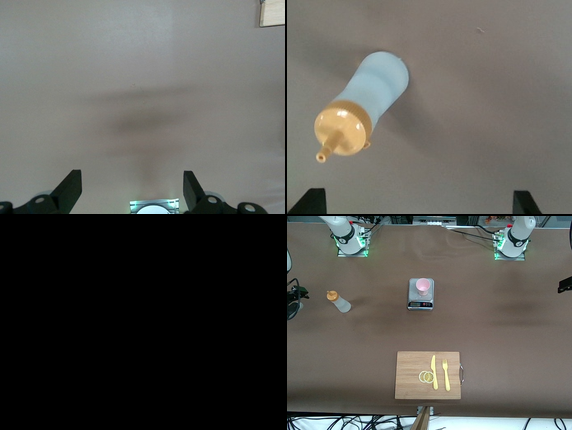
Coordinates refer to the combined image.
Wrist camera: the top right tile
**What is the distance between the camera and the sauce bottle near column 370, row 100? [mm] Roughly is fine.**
334

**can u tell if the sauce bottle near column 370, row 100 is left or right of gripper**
left

